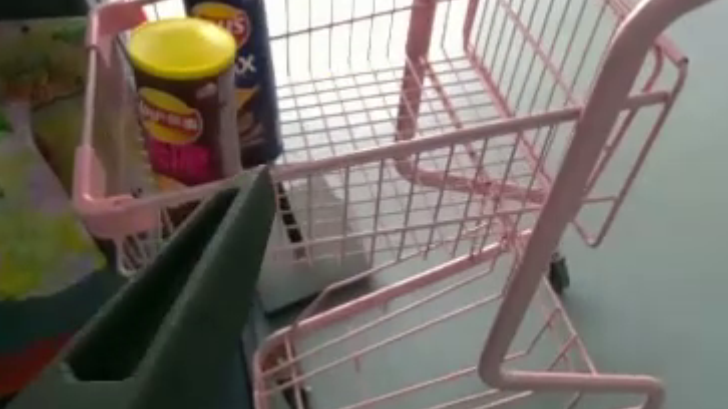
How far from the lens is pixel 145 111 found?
491 millimetres

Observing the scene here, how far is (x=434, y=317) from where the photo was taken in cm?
125.8

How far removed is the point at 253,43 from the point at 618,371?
0.91 meters

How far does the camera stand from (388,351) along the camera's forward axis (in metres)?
1.22

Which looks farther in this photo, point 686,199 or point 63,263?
point 686,199

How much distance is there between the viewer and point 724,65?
1665mm

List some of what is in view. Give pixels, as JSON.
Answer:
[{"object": "cart", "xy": [638, 53]}]

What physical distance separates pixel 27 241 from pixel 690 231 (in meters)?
1.21

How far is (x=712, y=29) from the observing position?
1.77 metres

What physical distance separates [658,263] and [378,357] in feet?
2.00

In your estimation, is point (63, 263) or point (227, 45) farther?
point (63, 263)

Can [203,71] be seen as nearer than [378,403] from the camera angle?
Yes

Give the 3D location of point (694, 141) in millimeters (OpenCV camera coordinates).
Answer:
(803, -155, 1496)

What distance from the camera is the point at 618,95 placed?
1.475ft

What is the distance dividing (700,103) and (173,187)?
146.8cm

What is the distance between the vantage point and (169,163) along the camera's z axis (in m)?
0.52

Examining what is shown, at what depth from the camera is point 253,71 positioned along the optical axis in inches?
24.47

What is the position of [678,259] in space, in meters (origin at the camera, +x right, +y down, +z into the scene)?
(0.657, 0.117, 1.290)
